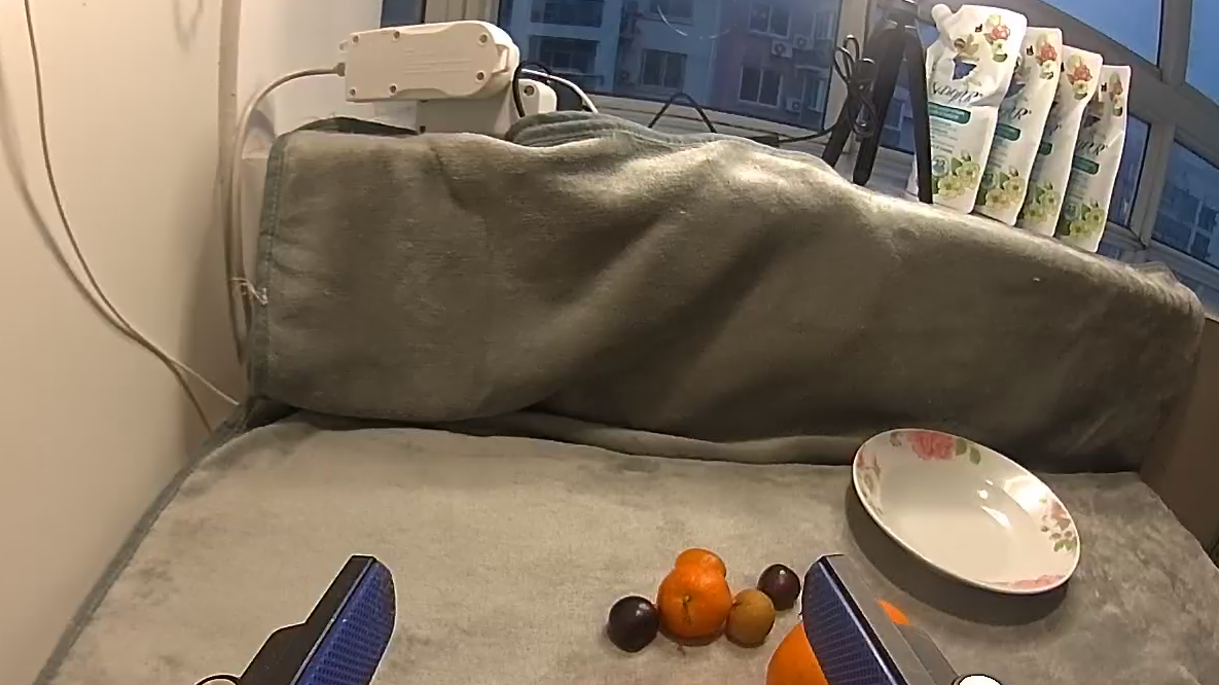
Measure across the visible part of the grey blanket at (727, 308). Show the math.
Actual size ≈ 21.4 cm
Endpoints: (715, 441), (743, 141)
Apparent size = √((743 − 715)² + (441 − 141)²) = 301 px
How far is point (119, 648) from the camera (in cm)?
22.3
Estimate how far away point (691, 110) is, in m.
1.05
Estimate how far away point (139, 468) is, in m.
0.31
